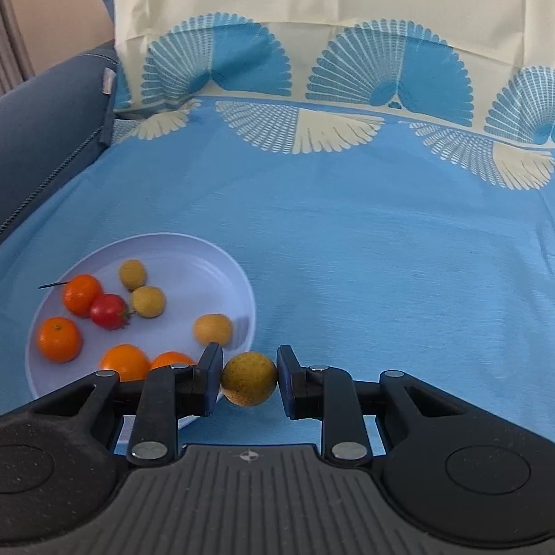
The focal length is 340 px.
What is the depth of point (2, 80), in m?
0.645
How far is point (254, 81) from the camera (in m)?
0.484
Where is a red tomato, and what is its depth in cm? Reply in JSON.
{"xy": [109, 310], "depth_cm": 25.8}
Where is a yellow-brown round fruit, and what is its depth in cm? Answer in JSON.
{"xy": [249, 377], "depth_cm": 12.3}
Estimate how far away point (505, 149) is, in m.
0.381
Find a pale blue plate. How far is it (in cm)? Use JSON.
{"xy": [209, 249], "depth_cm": 29.2}
